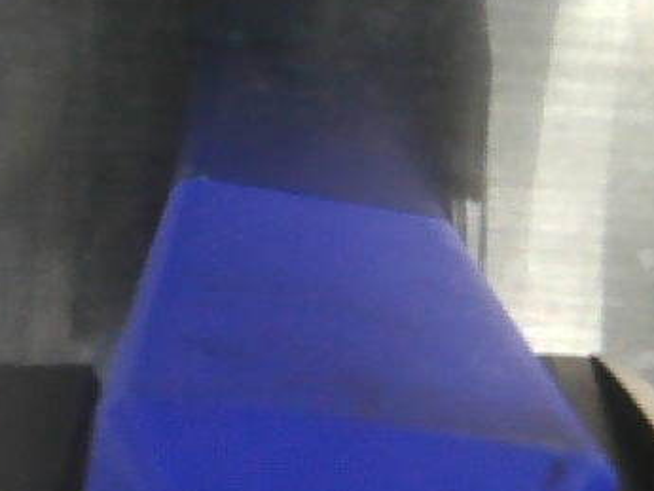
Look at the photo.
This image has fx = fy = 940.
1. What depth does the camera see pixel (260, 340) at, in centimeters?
The estimated depth of pixel (260, 340) from the camera is 8.8cm.
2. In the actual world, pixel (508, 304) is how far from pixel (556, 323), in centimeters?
Between pixel (508, 304) and pixel (556, 323), the distance is 0.9cm.
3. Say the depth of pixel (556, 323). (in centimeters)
The camera sees pixel (556, 323) at a depth of 15.8cm.
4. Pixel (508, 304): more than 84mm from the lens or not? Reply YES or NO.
YES
